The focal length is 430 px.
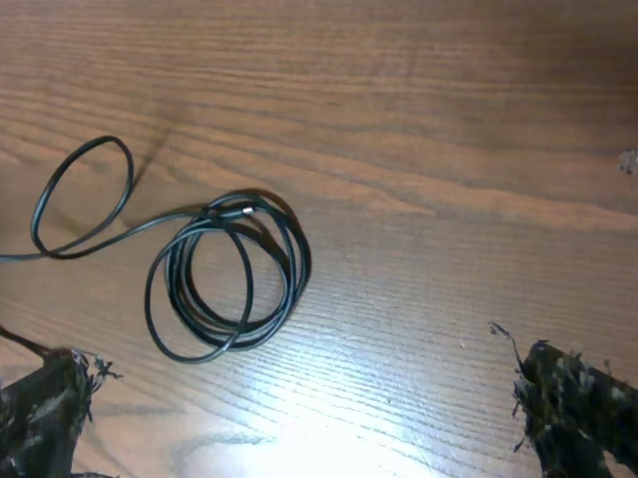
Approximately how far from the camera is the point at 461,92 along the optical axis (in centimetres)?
28.3

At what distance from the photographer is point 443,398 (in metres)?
0.285

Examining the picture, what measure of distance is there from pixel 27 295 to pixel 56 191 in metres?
0.102

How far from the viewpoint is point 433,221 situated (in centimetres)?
28.7

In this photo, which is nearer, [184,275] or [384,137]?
[384,137]

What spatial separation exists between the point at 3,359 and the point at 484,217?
440mm

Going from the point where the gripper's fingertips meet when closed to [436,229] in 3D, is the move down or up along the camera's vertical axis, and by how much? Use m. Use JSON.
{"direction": "up", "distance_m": 0.041}

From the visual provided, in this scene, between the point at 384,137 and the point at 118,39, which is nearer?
the point at 384,137

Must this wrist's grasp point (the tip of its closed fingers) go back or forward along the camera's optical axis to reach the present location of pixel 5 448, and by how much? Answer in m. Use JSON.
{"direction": "back", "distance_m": 0.026}

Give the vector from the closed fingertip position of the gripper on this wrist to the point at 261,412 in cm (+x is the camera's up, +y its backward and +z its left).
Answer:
(-9.5, -22.4, 3.7)

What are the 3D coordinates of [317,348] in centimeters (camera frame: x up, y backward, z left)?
(-7.8, -30.8, 0.2)

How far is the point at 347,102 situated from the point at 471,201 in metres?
0.107

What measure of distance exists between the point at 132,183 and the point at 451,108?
0.253 metres

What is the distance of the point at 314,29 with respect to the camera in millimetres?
311

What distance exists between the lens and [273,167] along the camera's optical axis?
1.043 ft

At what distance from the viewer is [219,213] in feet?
1.065

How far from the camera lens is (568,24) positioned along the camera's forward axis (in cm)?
26.7

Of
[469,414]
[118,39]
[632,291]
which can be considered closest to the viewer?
[632,291]

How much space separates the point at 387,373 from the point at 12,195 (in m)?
0.374

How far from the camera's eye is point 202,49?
1.101 ft

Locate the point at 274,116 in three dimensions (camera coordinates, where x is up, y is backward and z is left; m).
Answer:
(0.091, -0.318, 0.033)

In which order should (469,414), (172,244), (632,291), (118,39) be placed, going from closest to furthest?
(632,291), (469,414), (172,244), (118,39)

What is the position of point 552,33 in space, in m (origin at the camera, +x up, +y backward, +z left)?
(0.125, -0.270, -0.142)

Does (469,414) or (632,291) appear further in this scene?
(469,414)

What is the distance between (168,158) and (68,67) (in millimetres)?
141

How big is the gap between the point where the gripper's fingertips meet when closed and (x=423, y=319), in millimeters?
208

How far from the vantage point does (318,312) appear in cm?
30.8
